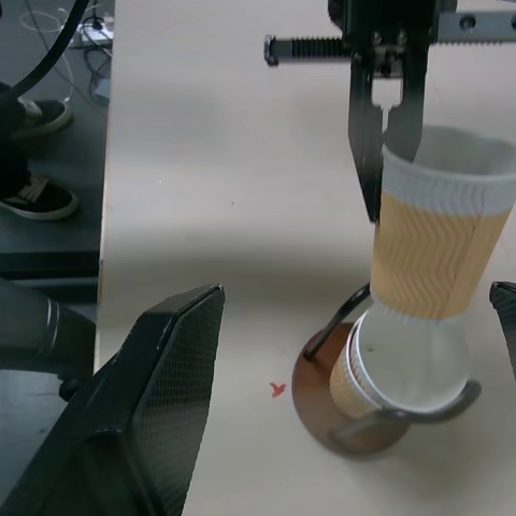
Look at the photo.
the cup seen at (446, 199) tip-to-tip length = 9 cm.
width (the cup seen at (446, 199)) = 5 cm.
